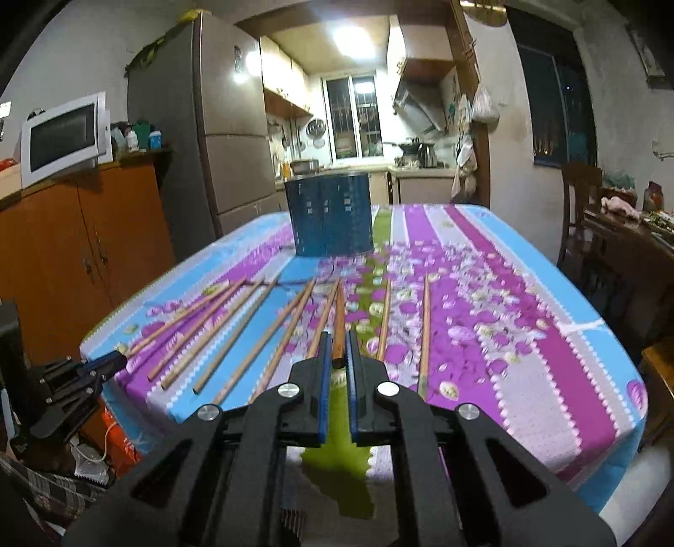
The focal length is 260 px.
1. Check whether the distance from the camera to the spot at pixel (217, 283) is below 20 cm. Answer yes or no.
no
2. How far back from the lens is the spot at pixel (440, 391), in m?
Looks like 0.177 m.
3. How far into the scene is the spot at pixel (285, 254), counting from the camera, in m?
It's roughly 0.494 m from the lens.
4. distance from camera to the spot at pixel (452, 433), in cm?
I'd estimate 6.3 cm.
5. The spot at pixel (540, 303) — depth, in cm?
Somewhere near 24.8 cm.
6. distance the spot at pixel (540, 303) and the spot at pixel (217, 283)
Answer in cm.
The distance is about 48.7 cm.
